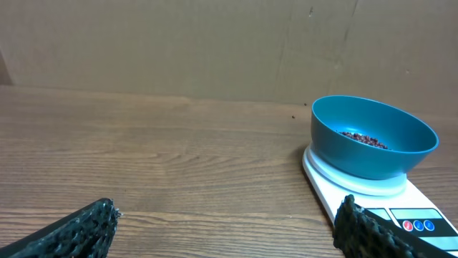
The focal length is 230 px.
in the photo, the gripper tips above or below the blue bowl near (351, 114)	below
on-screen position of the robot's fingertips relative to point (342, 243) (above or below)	above
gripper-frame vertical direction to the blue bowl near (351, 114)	down
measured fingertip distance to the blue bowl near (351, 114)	39.7 centimeters
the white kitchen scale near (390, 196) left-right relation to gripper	right
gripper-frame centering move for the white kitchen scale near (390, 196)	right: 22.3 centimeters; down: 15.1 centimeters
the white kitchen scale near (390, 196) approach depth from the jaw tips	17.6 centimeters
